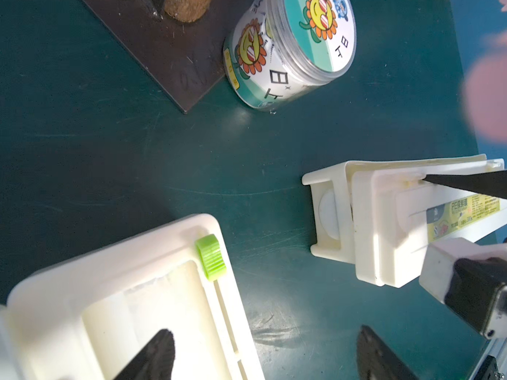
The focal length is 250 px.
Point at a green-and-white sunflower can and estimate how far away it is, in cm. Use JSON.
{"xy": [297, 41], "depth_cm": 16.0}
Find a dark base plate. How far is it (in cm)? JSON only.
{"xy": [145, 30], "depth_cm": 19.4}
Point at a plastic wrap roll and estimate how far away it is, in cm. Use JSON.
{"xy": [111, 316], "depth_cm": 11.9}
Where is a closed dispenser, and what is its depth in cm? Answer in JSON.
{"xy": [385, 232], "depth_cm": 19.6}
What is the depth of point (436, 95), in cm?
44.1
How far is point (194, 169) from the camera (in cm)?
20.9
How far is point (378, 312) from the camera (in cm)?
31.8
